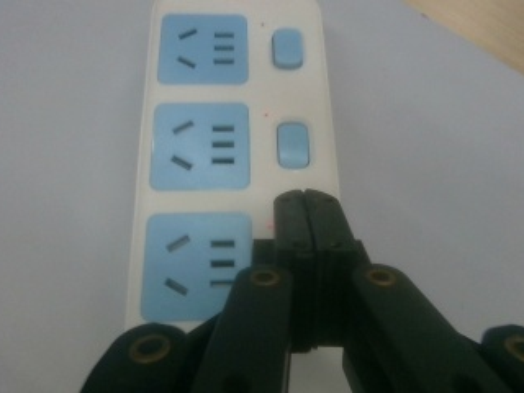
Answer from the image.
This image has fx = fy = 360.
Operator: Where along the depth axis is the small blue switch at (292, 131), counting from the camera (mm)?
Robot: About 132 mm.
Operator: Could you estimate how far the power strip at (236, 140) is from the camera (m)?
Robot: About 0.13 m.
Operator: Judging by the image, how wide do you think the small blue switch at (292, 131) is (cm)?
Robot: About 1 cm.
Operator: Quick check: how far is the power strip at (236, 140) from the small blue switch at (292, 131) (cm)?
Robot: About 2 cm.
